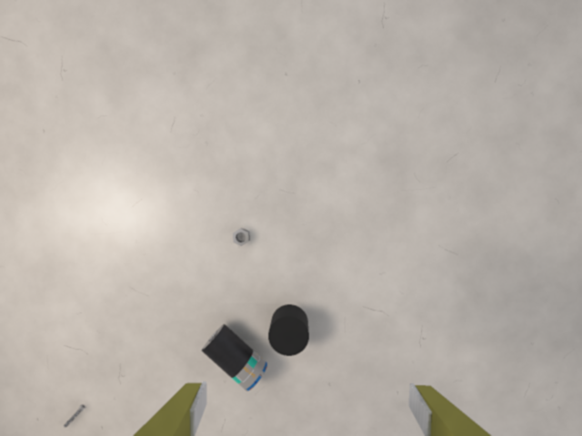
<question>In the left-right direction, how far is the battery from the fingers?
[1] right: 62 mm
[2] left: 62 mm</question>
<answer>[2]</answer>
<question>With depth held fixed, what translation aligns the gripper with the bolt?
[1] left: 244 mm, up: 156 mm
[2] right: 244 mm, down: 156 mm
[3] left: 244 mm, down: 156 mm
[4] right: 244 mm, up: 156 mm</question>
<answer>[3]</answer>
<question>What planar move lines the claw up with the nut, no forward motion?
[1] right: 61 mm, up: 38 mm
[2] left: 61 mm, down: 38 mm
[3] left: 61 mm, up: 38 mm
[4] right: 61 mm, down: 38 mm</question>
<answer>[3]</answer>
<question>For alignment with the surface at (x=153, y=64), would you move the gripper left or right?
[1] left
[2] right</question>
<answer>[1]</answer>
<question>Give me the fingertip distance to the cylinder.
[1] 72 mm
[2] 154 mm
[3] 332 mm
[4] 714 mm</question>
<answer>[2]</answer>
